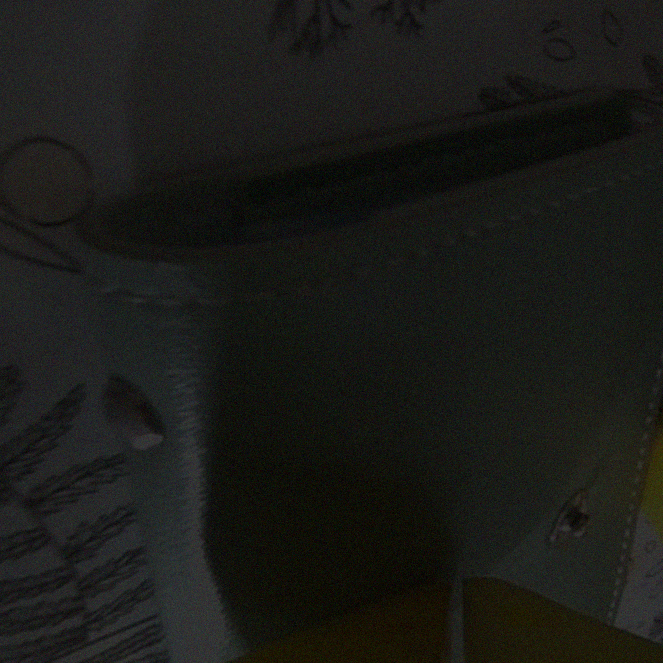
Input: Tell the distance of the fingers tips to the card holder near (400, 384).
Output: 37 mm.
